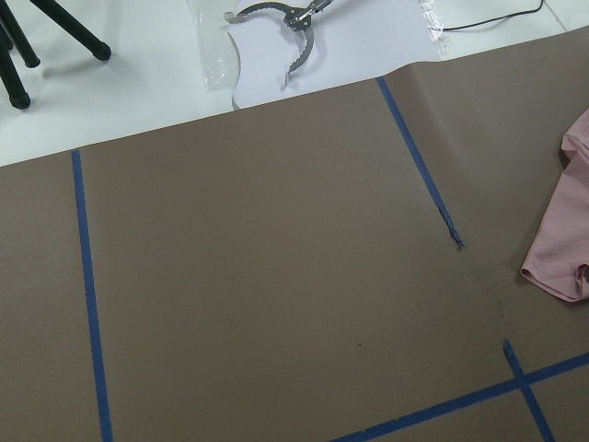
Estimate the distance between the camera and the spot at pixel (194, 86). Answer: Maybe 27.6 in.
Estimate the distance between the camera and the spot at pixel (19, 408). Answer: Maybe 16.3 in.
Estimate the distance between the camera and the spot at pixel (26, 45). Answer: Maybe 26.7 in.
